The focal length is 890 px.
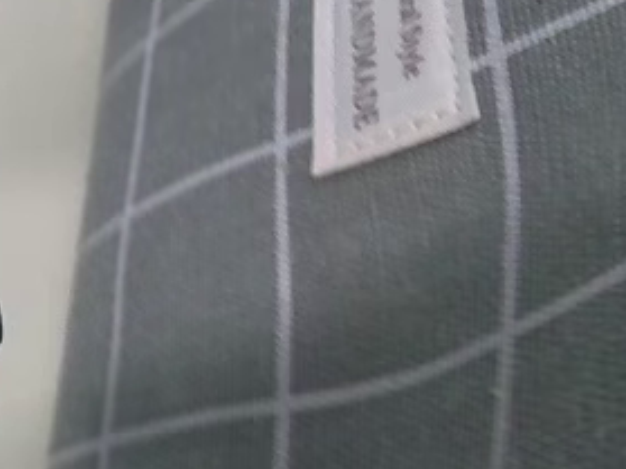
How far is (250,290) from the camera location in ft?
0.438

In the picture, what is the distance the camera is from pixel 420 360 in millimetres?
111

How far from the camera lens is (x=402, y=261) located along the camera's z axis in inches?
4.68

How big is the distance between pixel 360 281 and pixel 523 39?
3.9 cm

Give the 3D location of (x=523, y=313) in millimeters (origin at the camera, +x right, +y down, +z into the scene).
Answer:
(24, 9, 105)

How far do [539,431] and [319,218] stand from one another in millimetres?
47

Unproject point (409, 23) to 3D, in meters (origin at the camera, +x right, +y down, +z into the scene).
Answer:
(0.014, -0.032, 0.137)

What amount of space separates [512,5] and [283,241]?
46 mm

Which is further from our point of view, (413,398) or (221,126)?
(221,126)

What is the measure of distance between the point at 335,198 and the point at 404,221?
1.3cm

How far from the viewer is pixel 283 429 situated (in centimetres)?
12.0

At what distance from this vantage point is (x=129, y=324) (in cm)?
14.6

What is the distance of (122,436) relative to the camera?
13.8cm

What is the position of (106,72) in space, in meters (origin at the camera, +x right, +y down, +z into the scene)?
(-0.044, -0.034, 0.186)

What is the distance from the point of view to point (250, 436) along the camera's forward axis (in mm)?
123

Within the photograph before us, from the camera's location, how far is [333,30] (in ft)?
0.478

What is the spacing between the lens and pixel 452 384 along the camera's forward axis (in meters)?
0.107

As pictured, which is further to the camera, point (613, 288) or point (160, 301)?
point (160, 301)

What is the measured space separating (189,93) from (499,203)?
7.0 centimetres

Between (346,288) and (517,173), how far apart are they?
1.07 inches
